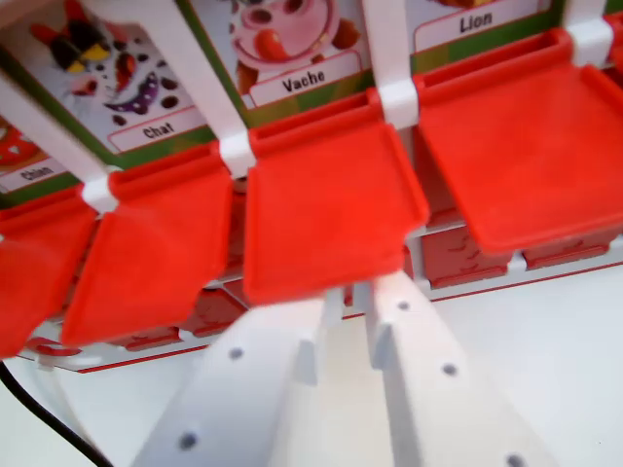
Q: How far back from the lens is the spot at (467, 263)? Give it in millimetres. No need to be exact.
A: 96 mm.
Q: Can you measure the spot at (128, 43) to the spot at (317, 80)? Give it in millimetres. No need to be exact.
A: 32 mm.
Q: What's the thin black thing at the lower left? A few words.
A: A black cable
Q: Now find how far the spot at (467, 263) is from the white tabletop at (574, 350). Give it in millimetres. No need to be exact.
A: 80 mm.
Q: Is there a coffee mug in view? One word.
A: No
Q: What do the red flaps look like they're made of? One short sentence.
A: They look like they're made of plastic.
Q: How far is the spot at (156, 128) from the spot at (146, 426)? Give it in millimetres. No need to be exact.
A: 165 mm.
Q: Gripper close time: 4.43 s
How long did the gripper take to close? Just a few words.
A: 4.43 s
